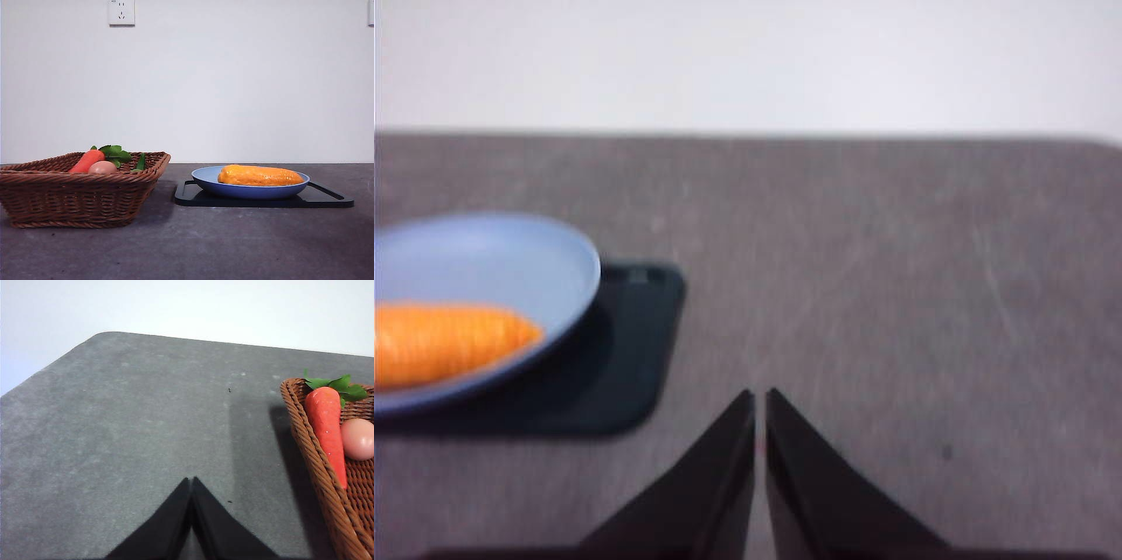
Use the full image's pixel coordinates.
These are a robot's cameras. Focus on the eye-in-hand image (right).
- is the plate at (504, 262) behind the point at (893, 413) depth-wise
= yes
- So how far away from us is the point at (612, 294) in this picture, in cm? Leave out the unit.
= 36.7
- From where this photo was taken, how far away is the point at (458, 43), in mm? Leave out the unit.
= 655
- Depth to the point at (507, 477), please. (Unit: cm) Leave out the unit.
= 24.3
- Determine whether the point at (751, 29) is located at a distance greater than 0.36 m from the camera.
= yes
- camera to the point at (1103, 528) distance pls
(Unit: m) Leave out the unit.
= 0.224
